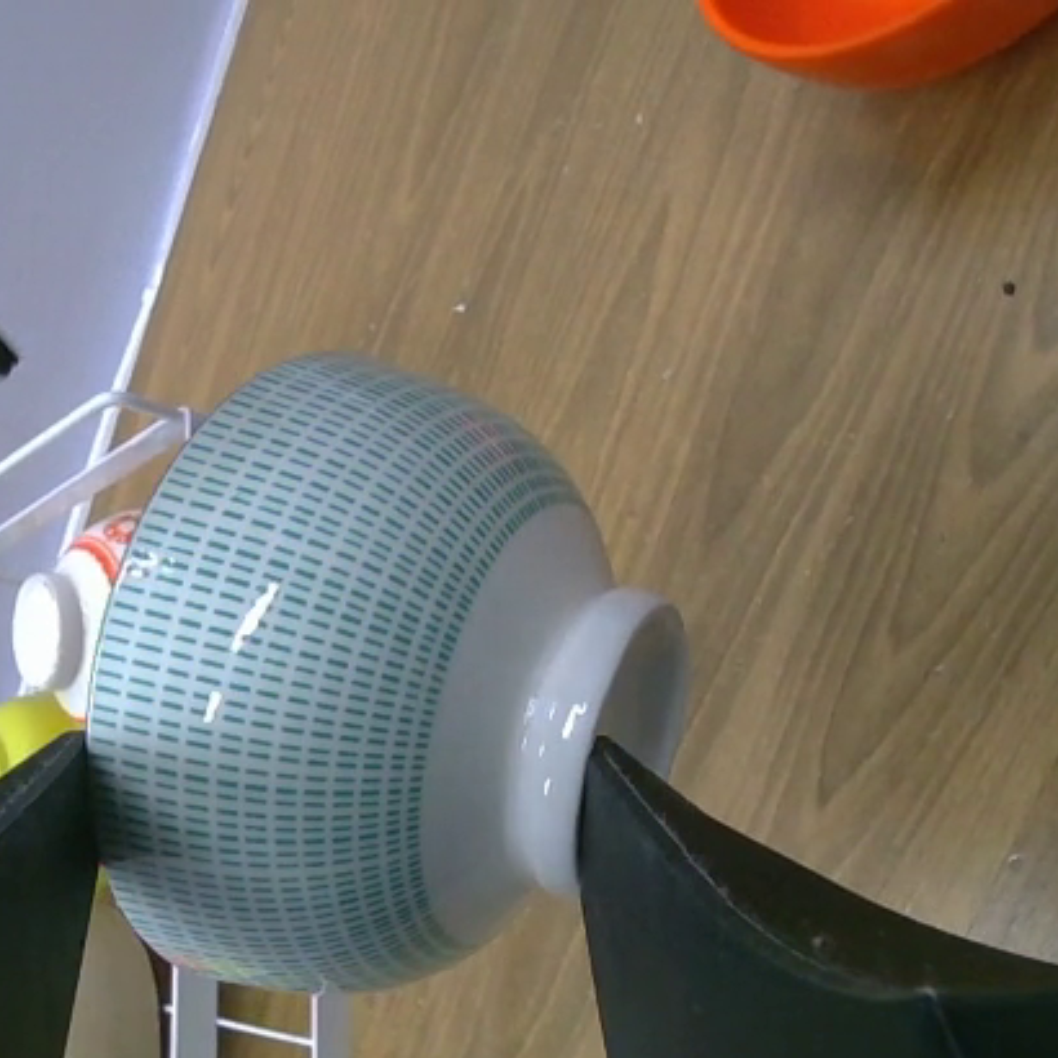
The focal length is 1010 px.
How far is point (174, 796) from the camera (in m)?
0.128
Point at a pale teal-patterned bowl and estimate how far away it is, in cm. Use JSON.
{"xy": [365, 612], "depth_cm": 12.9}
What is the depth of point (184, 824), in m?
0.129
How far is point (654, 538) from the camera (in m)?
0.322
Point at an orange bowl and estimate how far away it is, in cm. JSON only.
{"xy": [811, 50], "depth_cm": 23.6}
